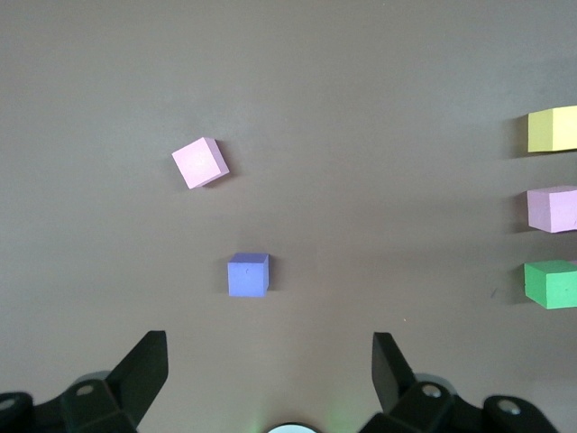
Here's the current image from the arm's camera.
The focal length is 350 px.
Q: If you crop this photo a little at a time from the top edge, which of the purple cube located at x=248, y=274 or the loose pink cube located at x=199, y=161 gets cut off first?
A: The loose pink cube.
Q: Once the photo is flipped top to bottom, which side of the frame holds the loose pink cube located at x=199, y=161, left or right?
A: Left.
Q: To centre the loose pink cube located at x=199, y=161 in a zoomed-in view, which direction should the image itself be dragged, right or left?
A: Right.
